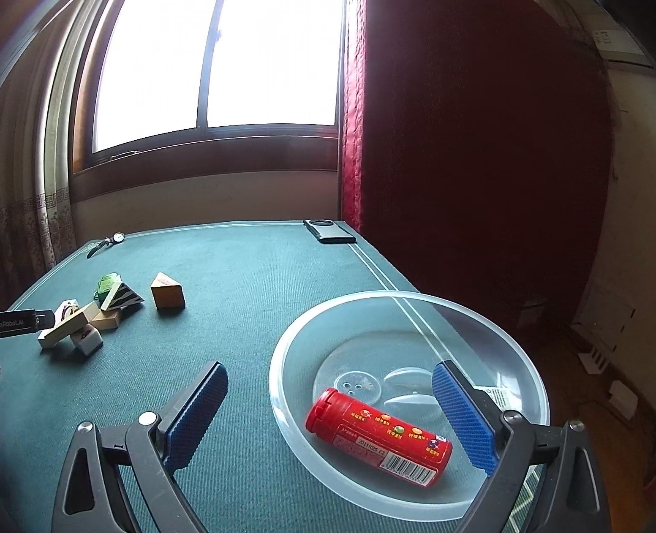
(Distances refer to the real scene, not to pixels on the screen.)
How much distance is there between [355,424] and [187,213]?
812 millimetres

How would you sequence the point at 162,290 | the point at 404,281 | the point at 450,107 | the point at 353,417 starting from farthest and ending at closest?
the point at 450,107, the point at 404,281, the point at 162,290, the point at 353,417

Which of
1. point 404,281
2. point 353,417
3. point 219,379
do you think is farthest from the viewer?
point 404,281

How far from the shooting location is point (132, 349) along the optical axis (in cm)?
20.0

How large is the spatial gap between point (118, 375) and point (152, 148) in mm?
863

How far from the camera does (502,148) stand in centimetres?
60.6

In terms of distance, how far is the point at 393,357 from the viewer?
0.752 feet

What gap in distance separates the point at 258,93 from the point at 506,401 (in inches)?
40.73

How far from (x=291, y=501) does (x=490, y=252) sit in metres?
0.842

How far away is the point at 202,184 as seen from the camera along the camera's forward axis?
0.725 m

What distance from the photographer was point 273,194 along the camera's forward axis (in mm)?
786

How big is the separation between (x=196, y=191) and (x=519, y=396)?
883 millimetres

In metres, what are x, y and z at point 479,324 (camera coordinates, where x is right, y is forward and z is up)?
(0.161, 0.239, -0.058)

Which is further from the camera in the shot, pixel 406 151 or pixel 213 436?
pixel 406 151

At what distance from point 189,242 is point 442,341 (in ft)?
1.598

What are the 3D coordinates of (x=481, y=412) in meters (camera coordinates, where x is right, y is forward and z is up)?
(0.051, 0.065, -0.047)

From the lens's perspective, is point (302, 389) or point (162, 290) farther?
point (162, 290)

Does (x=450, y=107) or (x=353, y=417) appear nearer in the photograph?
(x=353, y=417)

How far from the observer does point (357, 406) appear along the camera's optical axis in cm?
14.4

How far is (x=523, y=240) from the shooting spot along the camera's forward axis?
750 mm

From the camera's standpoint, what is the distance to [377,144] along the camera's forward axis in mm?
542

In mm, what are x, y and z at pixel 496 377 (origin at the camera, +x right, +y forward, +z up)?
(165, 198, -105)

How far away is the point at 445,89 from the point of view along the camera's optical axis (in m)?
0.510
